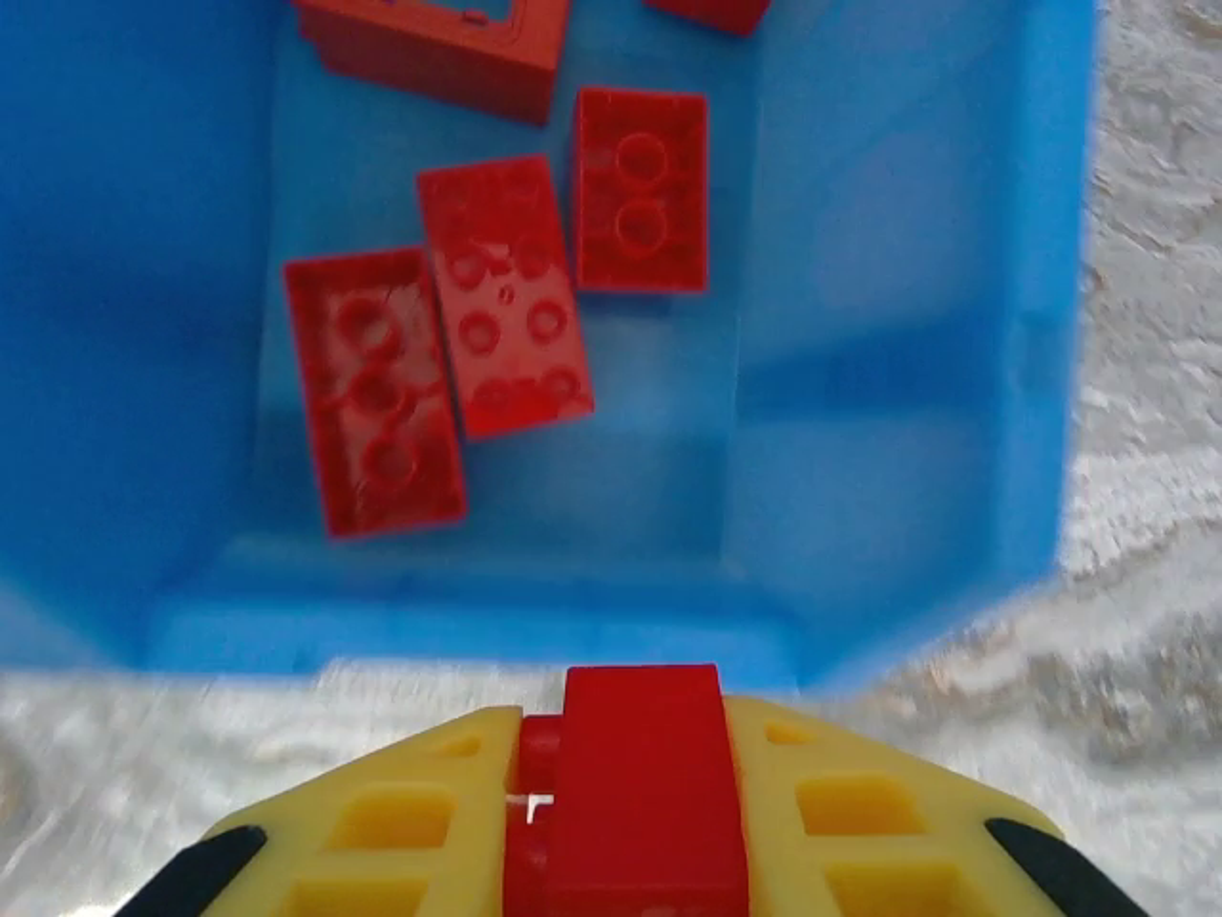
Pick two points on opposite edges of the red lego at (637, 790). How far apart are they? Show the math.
Real size ≈ 2.1 cm
Edges: (522, 790), (737, 790)
Apparent size = 737 - 522 = 215 px
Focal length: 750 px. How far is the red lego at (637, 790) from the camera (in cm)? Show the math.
Depth = focal length × real size / apparent size = 750 × 2.1 / 215 = 7.3 cm
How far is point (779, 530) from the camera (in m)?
0.17
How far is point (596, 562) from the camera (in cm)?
20.1
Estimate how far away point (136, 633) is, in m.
0.13
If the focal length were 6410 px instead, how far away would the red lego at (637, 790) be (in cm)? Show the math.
Depth = focal length × real size / apparent size = 6410 × 2.1 / 215 = 62.6 cm
